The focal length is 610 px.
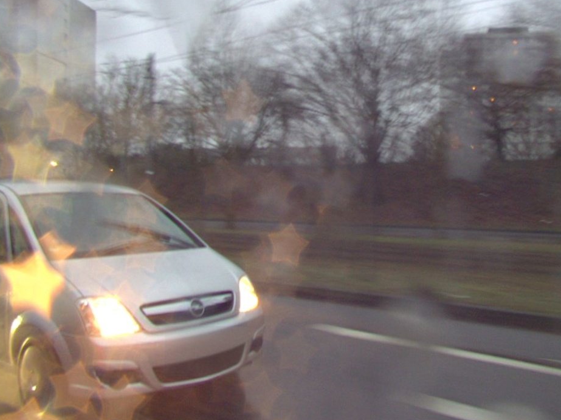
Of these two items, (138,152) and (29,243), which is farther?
(138,152)

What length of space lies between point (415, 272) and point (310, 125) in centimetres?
3328

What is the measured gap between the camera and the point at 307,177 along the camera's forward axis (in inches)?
1715

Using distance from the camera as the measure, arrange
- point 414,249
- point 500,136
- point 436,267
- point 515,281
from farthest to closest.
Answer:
point 500,136
point 414,249
point 436,267
point 515,281

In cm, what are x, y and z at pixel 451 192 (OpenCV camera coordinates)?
(987, -96, 3424)

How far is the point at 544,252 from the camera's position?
13235mm

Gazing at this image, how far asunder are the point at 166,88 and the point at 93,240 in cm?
3926

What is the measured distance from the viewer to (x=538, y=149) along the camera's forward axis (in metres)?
40.5

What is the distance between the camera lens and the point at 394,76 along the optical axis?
35095 mm

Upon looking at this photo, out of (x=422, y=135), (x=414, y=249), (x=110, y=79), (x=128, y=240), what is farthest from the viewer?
(x=110, y=79)

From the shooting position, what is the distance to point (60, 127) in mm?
51040

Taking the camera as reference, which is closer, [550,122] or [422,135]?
[550,122]

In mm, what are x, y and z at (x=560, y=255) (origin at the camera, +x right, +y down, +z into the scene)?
(5753, 911, 12184)

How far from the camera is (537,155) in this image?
1587 inches

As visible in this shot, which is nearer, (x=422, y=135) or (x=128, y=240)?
(x=128, y=240)

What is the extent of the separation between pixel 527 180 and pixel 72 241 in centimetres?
3162

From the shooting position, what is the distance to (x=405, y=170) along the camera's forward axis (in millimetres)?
38834

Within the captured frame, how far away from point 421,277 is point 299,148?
4179 centimetres

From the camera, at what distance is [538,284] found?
7.98 metres

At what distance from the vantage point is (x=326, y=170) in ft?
143

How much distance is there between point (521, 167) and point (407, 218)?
7926 millimetres

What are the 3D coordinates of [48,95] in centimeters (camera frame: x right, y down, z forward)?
(-2170, -1051, 5797)

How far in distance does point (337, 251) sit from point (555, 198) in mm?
20633
